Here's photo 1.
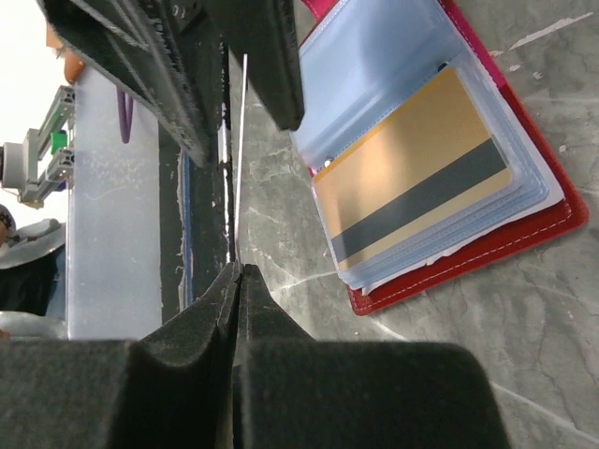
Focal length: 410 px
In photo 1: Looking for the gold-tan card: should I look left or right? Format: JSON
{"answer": "right"}
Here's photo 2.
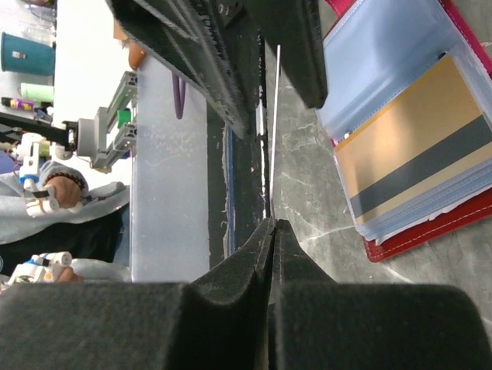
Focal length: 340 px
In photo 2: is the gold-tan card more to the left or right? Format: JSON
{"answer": "right"}
